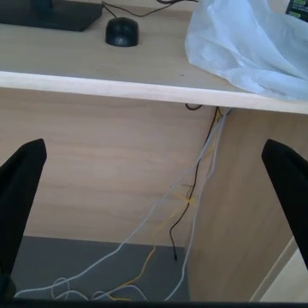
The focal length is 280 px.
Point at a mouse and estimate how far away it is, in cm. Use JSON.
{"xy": [121, 32], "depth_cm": 40.3}
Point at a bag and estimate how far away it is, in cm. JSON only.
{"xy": [273, 59], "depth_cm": 28.7}
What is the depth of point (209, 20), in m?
0.33
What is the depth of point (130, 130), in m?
0.86
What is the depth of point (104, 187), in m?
1.02
